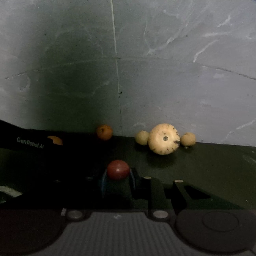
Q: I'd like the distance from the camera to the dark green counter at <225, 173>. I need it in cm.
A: Approximately 19.6 cm.
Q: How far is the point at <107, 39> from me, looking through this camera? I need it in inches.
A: About 7.0 in.
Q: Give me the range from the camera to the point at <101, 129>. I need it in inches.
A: It's about 10.0 in away.
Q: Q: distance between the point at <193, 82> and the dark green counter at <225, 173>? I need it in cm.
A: That's roughly 15.6 cm.
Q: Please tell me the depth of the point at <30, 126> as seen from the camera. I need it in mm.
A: I'd say 306 mm.
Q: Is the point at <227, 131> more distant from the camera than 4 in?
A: yep
